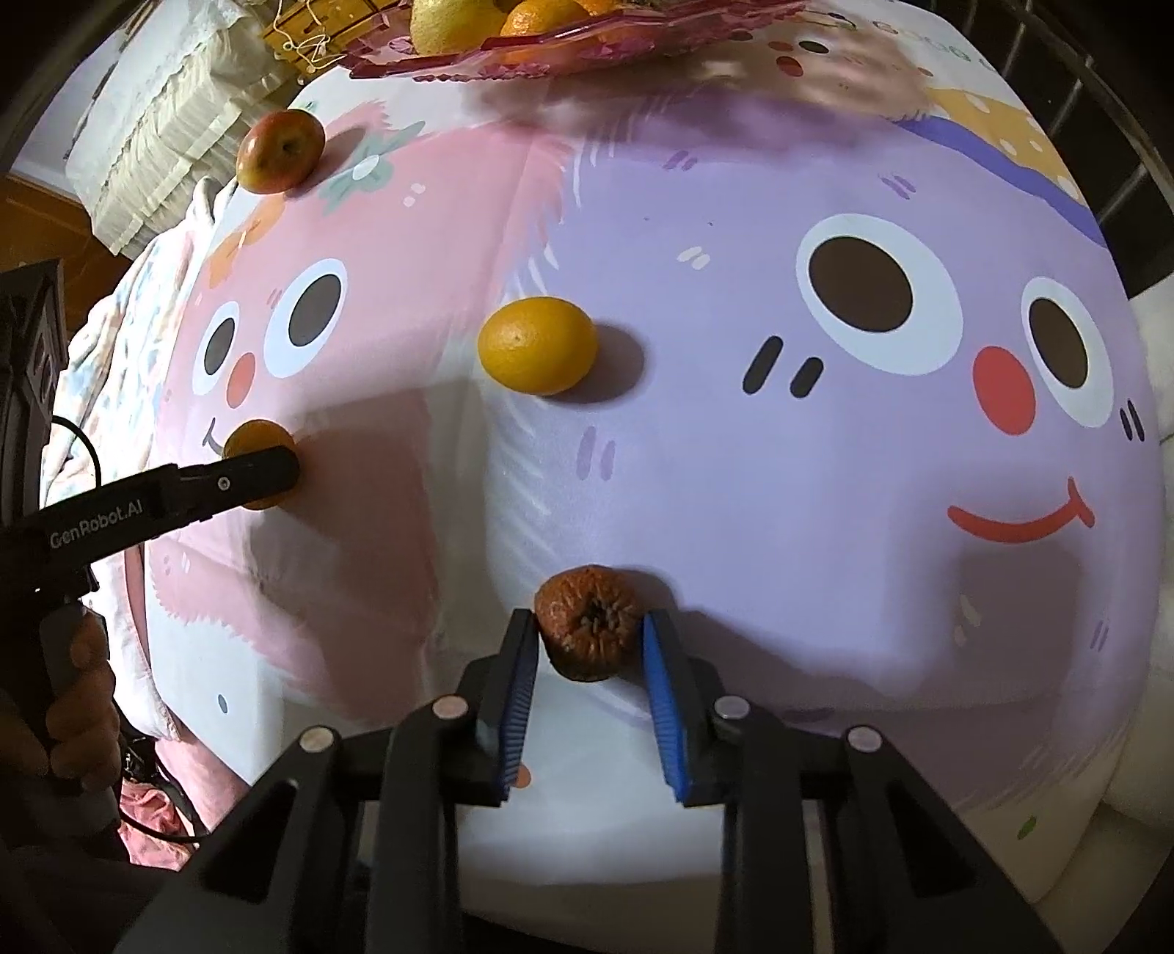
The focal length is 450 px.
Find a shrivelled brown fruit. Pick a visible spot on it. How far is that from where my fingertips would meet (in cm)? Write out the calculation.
Where the fingertips would meet: pixel (593, 629), depth ≈ 12.9 cm
Shrivelled brown fruit: pixel (588, 614), depth ≈ 11.6 cm
Forward = object depth - fingertip depth = 11.6 - 12.9 = -1.3 cm
Right of the fingertips ≈ -0.1 cm
Down from the fingertips ≈ -0.8 cm
Total distance = √(forward² + right² + down²) = √((-1.3)² + (-0.1)² + (-0.8)²) = 1.5 cm
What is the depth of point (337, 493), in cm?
17.0
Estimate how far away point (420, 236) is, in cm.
17.0
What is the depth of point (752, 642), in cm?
12.6
